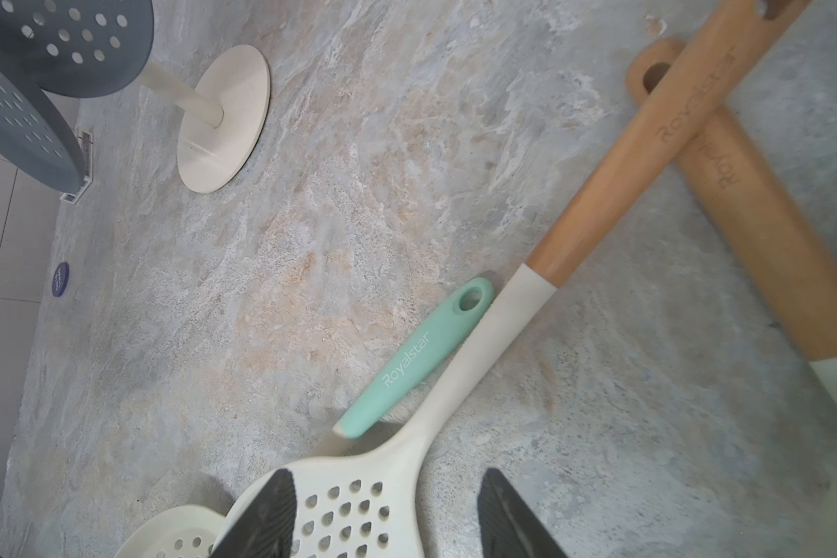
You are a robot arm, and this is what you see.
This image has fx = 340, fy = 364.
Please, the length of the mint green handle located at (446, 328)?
12.1 cm
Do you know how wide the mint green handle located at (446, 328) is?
2.0 cm
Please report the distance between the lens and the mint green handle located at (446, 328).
18.7 cm
